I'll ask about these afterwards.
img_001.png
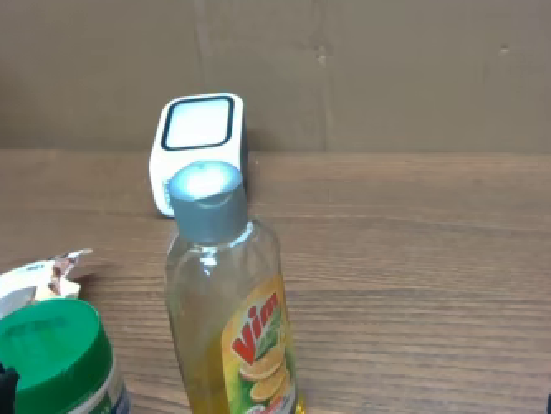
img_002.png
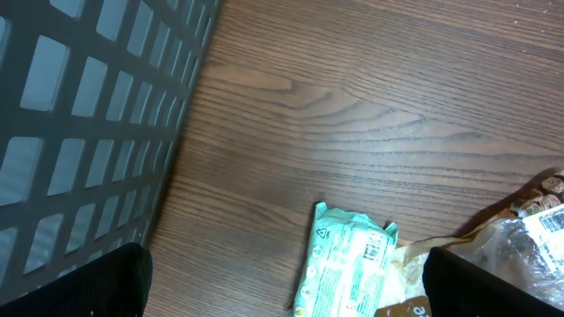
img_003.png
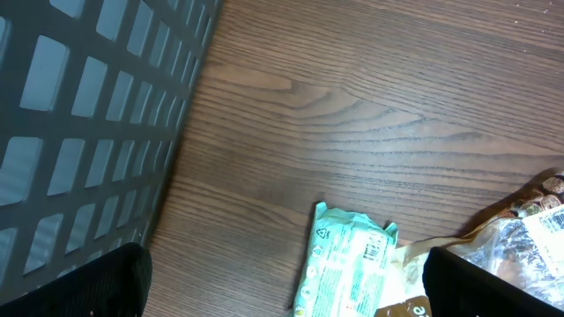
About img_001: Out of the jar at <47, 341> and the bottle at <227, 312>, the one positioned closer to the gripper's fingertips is the bottle.
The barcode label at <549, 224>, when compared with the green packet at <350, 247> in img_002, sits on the right.
